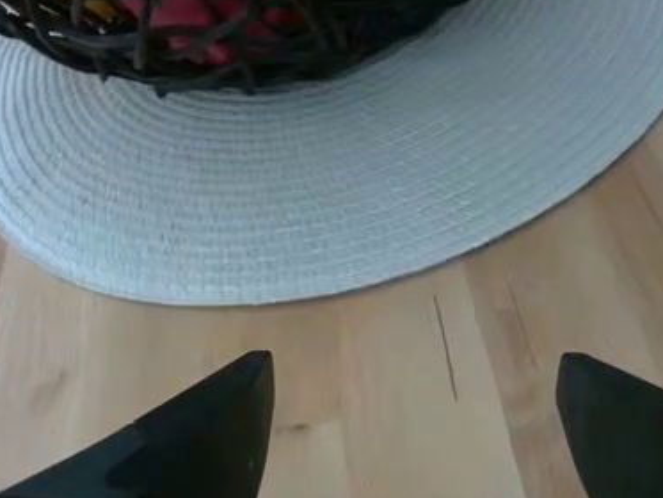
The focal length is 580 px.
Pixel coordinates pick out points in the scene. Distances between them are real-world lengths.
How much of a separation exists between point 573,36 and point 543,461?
0.527 ft

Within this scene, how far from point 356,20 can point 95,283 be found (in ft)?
0.442

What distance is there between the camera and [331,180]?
0.696 ft

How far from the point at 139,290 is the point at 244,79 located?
0.291ft

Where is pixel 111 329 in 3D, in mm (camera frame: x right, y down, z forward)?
(-77, 29, 205)

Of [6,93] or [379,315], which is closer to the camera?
[379,315]

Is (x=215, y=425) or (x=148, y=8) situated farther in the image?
(x=148, y=8)

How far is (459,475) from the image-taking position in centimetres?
14.9

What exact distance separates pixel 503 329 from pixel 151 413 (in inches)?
4.57

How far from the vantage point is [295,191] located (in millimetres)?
213

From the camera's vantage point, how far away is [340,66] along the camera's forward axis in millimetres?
227

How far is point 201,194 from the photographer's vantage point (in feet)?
0.737

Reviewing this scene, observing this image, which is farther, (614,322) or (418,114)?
(418,114)

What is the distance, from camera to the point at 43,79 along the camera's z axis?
0.289 metres

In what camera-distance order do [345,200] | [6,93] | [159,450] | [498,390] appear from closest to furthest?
[159,450] < [498,390] < [345,200] < [6,93]

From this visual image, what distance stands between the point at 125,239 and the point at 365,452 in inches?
4.88

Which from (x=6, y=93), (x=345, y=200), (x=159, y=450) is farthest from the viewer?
(x=6, y=93)

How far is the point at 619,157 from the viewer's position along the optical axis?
18.7 centimetres

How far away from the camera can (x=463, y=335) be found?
0.170m

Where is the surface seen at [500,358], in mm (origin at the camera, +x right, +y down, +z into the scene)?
(49, 32, 163)

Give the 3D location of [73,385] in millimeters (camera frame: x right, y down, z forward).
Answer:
(-87, 46, 197)

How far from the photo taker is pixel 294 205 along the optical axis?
0.690ft

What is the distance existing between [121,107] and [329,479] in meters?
0.188
